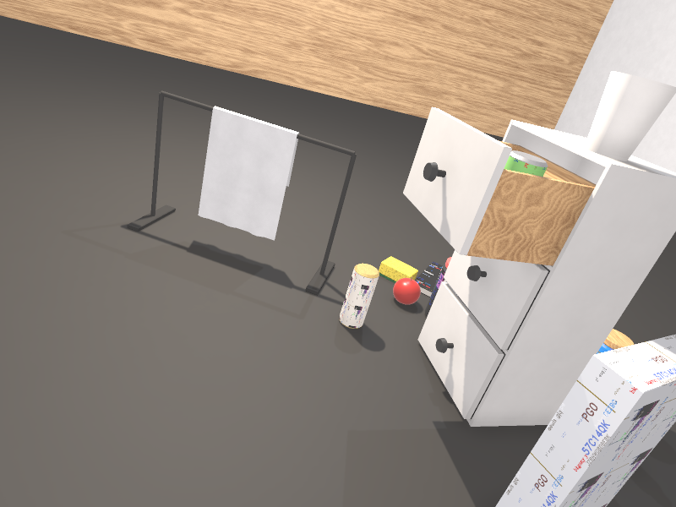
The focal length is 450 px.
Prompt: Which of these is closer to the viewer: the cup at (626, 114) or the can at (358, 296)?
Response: Between the cup at (626, 114) and the can at (358, 296), the one closer to the camera is the cup.

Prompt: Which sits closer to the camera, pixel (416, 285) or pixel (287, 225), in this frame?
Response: From the camera's viewpoint, the closer of pixel (416, 285) and pixel (287, 225) is pixel (416, 285).

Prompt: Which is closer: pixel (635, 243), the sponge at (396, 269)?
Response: Of pixel (635, 243) and the sponge at (396, 269), nearest the camera position is pixel (635, 243).

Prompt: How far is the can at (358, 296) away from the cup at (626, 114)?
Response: The straight-line distance between the can at (358, 296) and the cup at (626, 114) is 53.6 cm.

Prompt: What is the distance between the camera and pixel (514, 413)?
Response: The distance between the lens and pixel (514, 413) is 79.7 cm.

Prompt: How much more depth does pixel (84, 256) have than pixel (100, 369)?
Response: The depth offset of pixel (84, 256) relative to pixel (100, 369) is 24.7 cm.

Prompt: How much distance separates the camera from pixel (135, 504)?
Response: From the lens, pixel (135, 504) is about 53.4 cm away.

